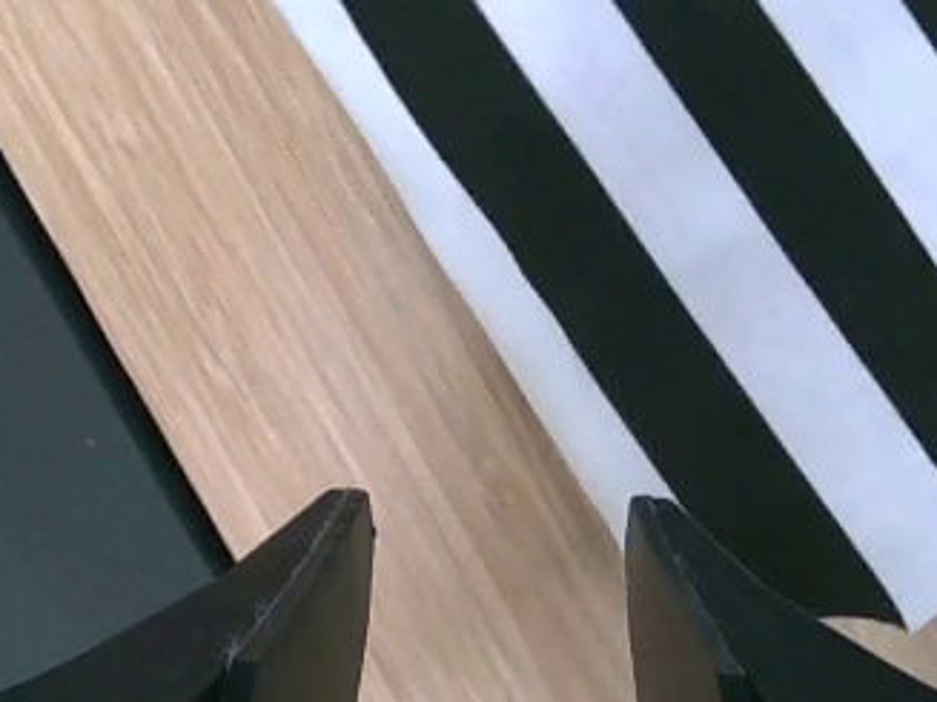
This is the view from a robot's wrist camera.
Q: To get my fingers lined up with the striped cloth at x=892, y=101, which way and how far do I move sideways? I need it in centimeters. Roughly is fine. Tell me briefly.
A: Estimate: 7 cm to the right.
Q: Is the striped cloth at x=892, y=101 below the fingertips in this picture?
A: No.
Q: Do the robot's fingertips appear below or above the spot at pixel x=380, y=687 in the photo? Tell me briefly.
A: In the photo, the robot's fingertips are above the spot at pixel x=380, y=687.
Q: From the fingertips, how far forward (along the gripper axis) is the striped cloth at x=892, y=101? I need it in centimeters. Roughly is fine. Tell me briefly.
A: 9 cm along the approach axis.
